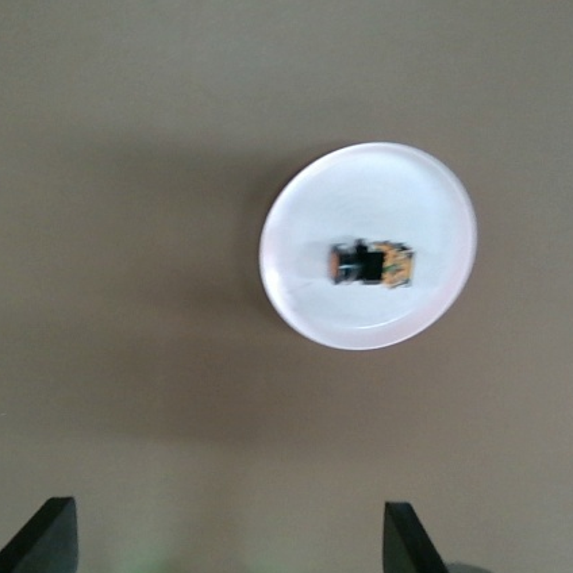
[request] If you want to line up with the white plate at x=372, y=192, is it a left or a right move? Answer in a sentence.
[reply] The white plate at x=372, y=192 is positioned to the gripper's right.
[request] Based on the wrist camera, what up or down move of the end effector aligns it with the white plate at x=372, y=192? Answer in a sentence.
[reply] In the gripper frame, the vertical correction needed to align with the white plate at x=372, y=192 is 0.14 m up.
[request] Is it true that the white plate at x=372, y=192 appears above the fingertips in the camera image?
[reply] Yes.
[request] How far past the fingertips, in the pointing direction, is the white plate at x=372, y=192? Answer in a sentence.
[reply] Depth-wise, along the approach, the white plate at x=372, y=192 lies in front of the fingers by 0.30 m.
